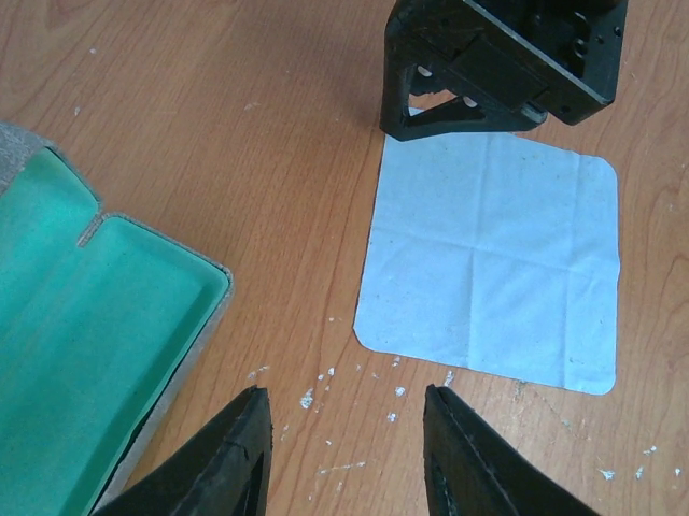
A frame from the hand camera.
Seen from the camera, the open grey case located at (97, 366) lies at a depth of 7.1 inches.
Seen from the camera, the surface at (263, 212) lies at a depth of 8.3 inches.
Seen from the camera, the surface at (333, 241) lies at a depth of 8.3 inches.
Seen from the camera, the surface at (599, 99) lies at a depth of 4.8 inches.
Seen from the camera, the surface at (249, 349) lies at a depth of 7.6 inches.
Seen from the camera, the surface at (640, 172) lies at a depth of 9.8 inches.
